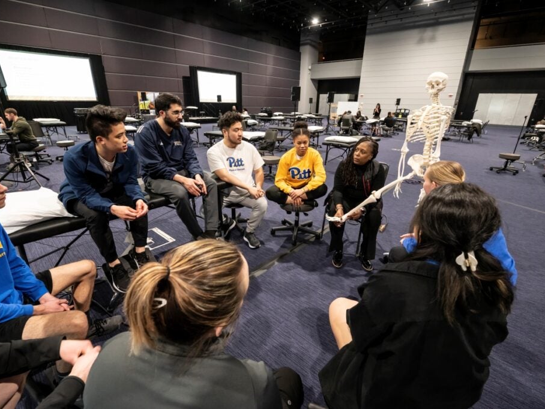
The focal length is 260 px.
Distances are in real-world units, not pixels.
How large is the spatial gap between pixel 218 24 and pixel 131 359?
16.6 meters

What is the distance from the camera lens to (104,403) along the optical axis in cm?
57

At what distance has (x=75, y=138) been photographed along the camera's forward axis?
8.77 m

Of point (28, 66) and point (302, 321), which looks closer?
point (302, 321)

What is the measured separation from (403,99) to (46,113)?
18293 mm

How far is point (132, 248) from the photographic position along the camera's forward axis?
2.38 meters

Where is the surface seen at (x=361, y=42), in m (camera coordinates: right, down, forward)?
(6.42, -11.79, 18.69)

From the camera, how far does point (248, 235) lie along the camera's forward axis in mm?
3001

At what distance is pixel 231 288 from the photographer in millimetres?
675

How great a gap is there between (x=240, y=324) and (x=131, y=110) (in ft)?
41.1

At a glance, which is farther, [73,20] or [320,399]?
[73,20]

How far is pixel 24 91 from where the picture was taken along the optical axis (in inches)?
344

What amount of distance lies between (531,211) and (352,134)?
19.2ft

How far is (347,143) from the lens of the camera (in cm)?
545

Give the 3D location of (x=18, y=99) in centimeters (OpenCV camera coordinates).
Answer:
(-870, -357, 864)

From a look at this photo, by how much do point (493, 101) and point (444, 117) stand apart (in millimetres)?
16609

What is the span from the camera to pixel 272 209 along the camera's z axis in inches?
157

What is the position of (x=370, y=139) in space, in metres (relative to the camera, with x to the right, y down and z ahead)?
(0.96, -0.64, 2.53)

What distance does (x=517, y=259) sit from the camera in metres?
2.81

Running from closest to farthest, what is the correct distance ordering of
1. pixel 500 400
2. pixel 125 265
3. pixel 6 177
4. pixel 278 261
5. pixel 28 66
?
1. pixel 500 400
2. pixel 125 265
3. pixel 278 261
4. pixel 6 177
5. pixel 28 66

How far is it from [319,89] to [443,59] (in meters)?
8.96

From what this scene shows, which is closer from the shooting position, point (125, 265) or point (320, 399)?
point (320, 399)

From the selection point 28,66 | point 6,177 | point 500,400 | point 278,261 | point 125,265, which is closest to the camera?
point 500,400
